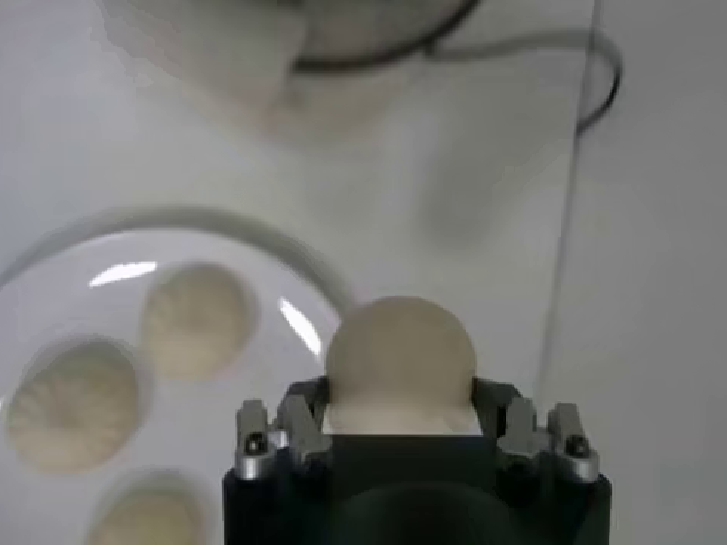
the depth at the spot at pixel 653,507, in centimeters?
Approximately 32.0 centimeters.

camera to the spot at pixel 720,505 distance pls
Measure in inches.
11.9 inches from the camera.

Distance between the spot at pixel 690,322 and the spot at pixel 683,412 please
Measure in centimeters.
~6.4 centimeters

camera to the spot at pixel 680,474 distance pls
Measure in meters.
0.317 meters.

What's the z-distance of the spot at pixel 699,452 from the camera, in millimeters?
It's about 314 millimeters away.

